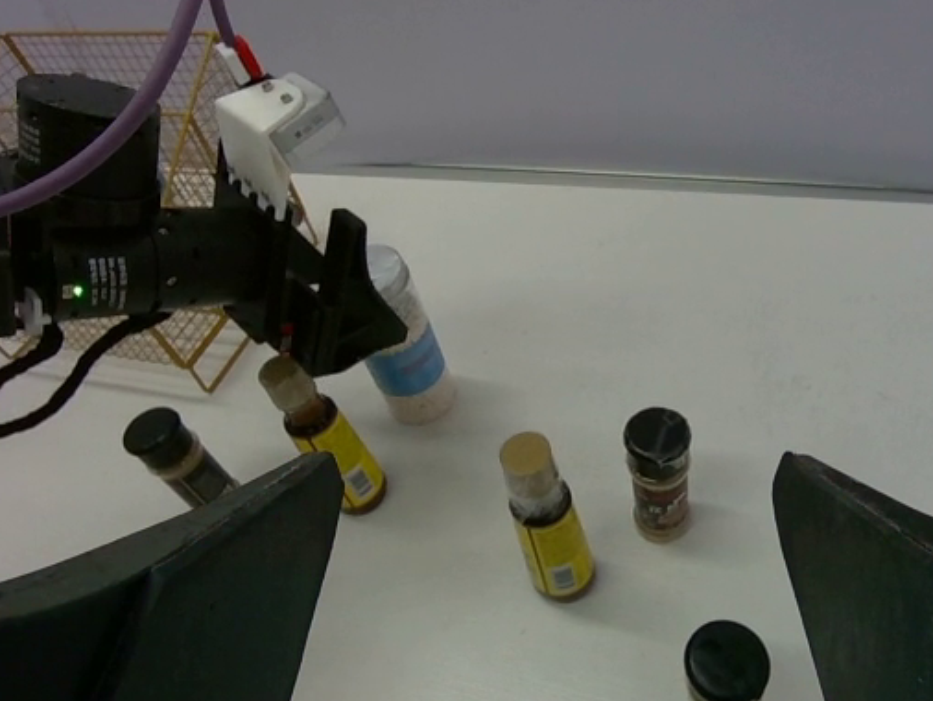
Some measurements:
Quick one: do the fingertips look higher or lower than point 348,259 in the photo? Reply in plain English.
In the photo, the fingertips appear lower than point 348,259.
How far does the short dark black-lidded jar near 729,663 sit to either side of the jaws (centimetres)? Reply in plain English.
The horizontal offset in the image from the tool tip to the short dark black-lidded jar near 729,663 is 8.5 centimeters to the right.
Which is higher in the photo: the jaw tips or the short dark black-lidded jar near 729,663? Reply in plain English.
The jaw tips are higher in the photo.
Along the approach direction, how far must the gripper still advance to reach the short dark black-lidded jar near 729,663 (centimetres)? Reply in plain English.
To be level with the short dark black-lidded jar near 729,663, the gripper must still advance 3.8 centimeters.
